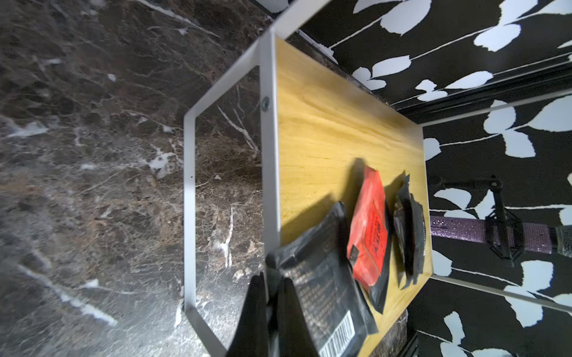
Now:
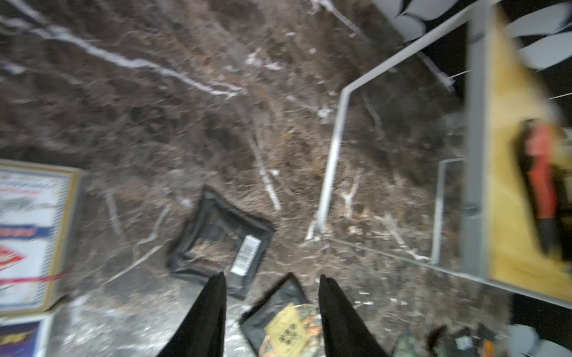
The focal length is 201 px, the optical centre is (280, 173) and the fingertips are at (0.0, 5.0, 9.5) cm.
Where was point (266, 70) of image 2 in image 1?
[14, 141]
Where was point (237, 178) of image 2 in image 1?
[15, 334]
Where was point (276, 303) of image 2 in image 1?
out of view
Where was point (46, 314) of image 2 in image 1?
out of view
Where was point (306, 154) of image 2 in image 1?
[145, 230]
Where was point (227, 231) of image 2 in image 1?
out of view
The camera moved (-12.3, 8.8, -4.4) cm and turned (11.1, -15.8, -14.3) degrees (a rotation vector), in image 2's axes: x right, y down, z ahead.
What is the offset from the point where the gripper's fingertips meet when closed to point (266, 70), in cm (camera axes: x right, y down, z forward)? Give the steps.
Match in image 1: (14, 141)
Lens distortion: small
Without the rotation = (14, 141) rotated by (-11.1, 15.8, 14.3) degrees = (140, 141)
Disparity in x = 140 - 266 = -126 px
Pixels from centre = 140 - 280 = -140 px
Depth = (focal length * move right - pixels from centre * move ahead) / disparity = (201 * (-12.3) - (-140) * (-4.4)) / (-126) = (-2472.3 - 616) / (-126) = -3088.3 / (-126) = 24.5 cm
Right of the camera: about -1.8 cm
Down from the camera: about -11.8 cm
From the fingertips = (right, down, depth) - fingertips = (-1.8, -11.8, 24.5) - (0.0, 5.0, 9.5) = (-1.8, -16.8, 15.0) cm
Between the fingers? no
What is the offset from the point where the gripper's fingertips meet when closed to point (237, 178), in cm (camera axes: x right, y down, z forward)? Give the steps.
Match in image 1: (15, 334)
Lens distortion: small
Without the rotation = (15, 334) rotated by (-11.1, 15.8, 14.3) degrees = (80, 290)
Disparity in x = 80 - 237 = -157 px
Pixels from centre = 80 - 280 = -200 px
Depth = (focal length * move right - pixels from centre * move ahead) / disparity = (201 * (-12.3) - (-200) * (-4.4)) / (-157) = (-2472.3 - 880) / (-157) = -3352.3 / (-157) = 21.4 cm
Right of the camera = (x - centre x) * depth / focal length = (237 - 280) * 21.4 / 201 = -4.6 cm
Down from the camera = (y - centre y) * depth / focal length = (178 - 173) * 21.4 / 201 = 0.5 cm
From the fingertips = (right, down, depth) - fingertips = (-4.6, 0.5, 21.4) - (0.0, 5.0, 9.5) = (-4.6, -4.5, 11.9) cm
Between the fingers? no
